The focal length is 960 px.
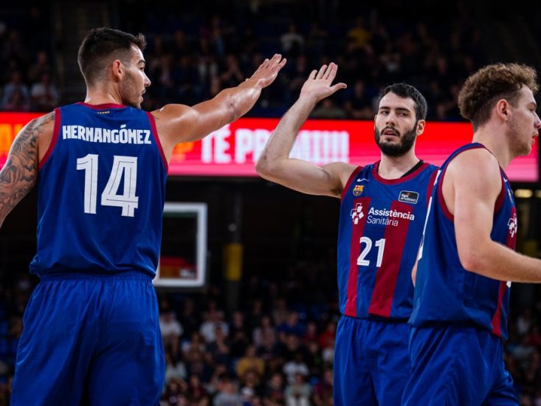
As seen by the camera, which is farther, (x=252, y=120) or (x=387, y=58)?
(x=387, y=58)

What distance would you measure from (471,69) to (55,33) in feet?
30.6

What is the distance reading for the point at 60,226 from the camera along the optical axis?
4.53m

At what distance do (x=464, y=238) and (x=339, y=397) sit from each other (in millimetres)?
1962

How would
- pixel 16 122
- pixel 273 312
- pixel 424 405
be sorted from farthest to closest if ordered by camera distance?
pixel 273 312 > pixel 16 122 > pixel 424 405

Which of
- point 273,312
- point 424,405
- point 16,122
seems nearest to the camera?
point 424,405

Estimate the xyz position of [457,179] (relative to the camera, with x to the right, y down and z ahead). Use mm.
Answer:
(820, -102, 4241)

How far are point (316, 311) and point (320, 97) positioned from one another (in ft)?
45.0

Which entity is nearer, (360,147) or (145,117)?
(145,117)

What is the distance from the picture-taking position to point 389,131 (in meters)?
6.14

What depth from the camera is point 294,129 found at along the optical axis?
6305 millimetres

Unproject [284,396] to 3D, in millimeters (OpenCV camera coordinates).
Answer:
(232, 3200, 16013)

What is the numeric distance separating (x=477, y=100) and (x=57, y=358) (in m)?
2.29

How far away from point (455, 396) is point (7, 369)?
529 inches

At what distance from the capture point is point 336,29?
74.8 ft

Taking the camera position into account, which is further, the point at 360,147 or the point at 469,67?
the point at 469,67

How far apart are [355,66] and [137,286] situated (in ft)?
54.3

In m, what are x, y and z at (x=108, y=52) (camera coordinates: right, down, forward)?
(-0.81, -0.75, 4.81)

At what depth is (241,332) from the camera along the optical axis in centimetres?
1764

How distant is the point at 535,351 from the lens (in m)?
18.1

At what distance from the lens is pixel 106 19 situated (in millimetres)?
23086

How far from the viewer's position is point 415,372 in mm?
4391

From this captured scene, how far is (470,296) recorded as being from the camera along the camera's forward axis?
434 cm
